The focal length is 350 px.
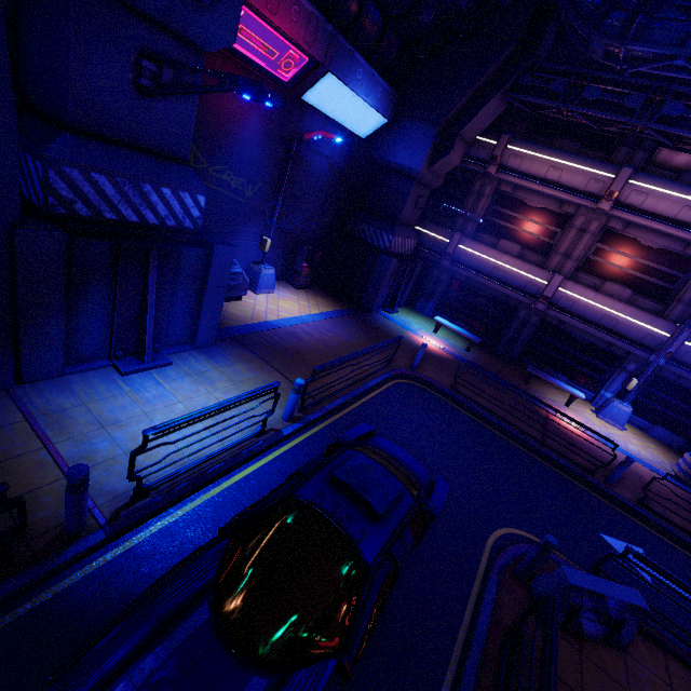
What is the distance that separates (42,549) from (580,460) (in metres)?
13.2

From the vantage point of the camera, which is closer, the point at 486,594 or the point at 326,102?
the point at 486,594

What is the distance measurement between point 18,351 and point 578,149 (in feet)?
66.7

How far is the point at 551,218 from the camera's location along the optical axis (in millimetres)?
16438

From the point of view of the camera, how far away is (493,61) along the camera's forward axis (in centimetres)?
1266

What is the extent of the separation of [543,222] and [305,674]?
1895 cm

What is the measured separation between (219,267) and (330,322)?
6.26 m

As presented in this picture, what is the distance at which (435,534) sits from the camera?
21.9ft

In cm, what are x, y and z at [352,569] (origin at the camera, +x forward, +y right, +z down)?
(376, 8, 244)

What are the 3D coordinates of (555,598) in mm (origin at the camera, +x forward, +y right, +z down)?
(4582, 2785, 3358)

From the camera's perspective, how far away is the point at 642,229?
48.1 feet

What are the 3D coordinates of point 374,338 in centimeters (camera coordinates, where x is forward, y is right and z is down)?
(1402, 116, -28)

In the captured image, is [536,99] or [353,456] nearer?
[353,456]

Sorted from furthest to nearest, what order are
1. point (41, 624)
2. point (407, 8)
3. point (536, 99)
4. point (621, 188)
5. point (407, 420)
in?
point (621, 188) → point (536, 99) → point (407, 8) → point (407, 420) → point (41, 624)

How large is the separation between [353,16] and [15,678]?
1611 cm

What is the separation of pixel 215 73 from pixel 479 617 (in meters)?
9.02

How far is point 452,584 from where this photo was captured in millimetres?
5887

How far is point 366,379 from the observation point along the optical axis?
1076 cm

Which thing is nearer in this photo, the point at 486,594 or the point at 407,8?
the point at 486,594

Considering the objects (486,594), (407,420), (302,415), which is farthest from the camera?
(407,420)

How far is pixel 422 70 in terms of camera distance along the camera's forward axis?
14.0m

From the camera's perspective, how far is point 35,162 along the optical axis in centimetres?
545

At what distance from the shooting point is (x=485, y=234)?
58.7 feet
